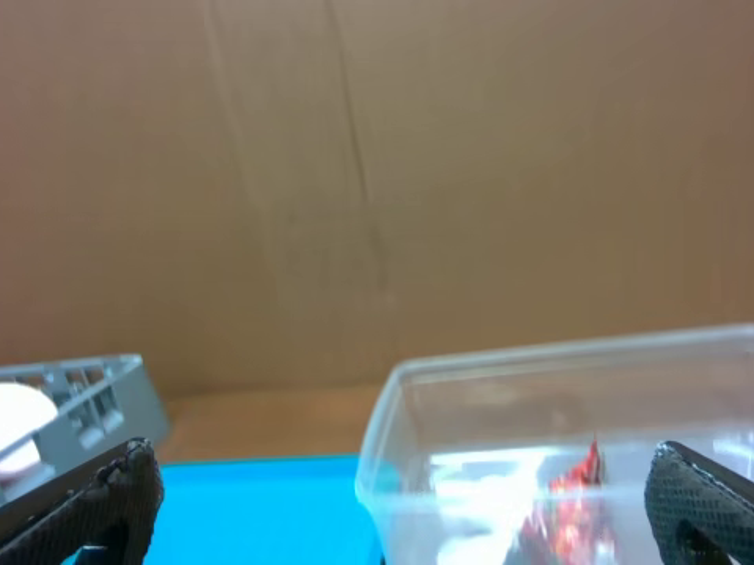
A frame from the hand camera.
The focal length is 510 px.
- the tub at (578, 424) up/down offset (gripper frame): 24.3 centimeters down
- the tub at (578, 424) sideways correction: 16.1 centimeters right
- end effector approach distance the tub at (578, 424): 30.0 centimeters
